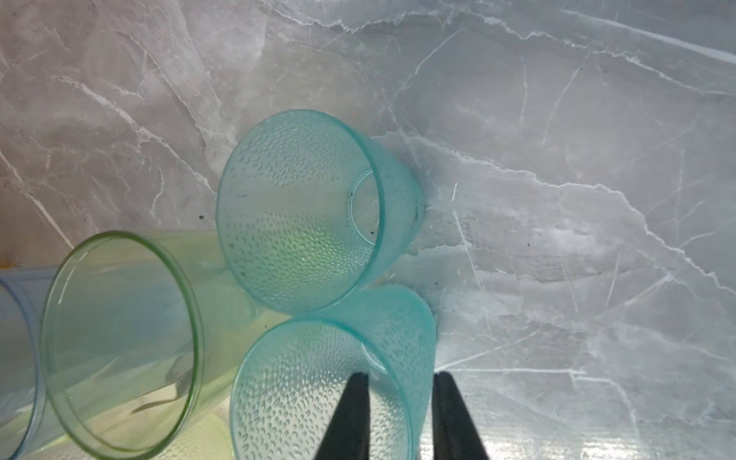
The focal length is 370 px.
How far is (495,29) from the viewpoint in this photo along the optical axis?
225mm

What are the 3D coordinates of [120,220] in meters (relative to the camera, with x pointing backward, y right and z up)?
(-0.359, -0.220, 0.011)

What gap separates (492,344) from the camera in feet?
0.79

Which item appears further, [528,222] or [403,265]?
[403,265]

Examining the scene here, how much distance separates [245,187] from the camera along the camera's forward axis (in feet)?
0.55

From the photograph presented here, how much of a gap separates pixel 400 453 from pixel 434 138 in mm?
172

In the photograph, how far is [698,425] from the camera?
200 millimetres

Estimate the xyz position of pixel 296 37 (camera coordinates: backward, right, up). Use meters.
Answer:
(-0.281, -0.055, 0.142)

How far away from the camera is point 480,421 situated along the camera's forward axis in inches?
9.72

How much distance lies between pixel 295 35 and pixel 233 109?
7.7 centimetres

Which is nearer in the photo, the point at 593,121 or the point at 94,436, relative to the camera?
the point at 94,436

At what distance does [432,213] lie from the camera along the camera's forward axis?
9.84 inches

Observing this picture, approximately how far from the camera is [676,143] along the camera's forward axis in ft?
0.63

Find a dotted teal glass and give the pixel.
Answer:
[291,404]

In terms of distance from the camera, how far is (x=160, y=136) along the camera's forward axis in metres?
0.34

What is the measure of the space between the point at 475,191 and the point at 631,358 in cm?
12.9

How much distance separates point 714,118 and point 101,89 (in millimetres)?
485

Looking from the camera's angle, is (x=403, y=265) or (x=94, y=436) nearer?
(x=94, y=436)
